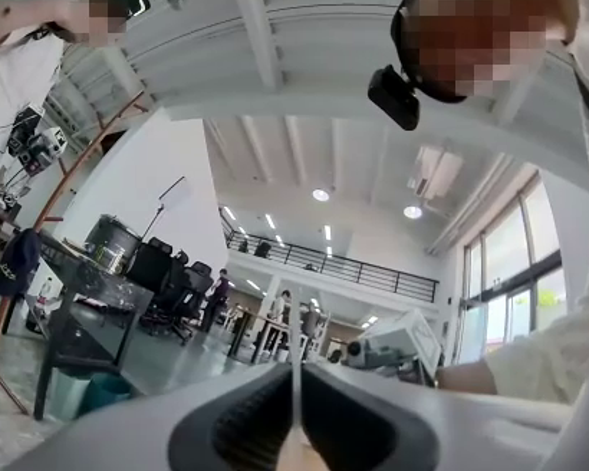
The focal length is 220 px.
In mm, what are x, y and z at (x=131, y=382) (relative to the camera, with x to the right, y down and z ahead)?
(-937, 821, 890)

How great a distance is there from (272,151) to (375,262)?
444.4cm

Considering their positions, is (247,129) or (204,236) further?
(247,129)

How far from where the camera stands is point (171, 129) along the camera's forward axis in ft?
8.537

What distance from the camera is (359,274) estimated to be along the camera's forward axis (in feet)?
19.131

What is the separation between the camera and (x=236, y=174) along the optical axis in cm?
750.0

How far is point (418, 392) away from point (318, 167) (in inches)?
262.58

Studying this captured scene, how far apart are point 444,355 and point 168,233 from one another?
6065 mm

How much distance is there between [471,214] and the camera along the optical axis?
4.475 m

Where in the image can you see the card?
(298, 386)

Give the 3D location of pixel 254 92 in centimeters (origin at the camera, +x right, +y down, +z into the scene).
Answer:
(-34.9, -130.1, 178.7)

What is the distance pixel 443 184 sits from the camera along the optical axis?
183.60 inches

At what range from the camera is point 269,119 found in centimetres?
537.3

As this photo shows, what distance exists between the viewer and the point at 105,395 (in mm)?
692

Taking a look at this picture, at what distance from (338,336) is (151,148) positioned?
592.4 cm

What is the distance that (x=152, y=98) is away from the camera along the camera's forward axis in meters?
2.292

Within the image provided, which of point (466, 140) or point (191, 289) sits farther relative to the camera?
point (191, 289)

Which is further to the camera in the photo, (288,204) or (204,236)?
(288,204)
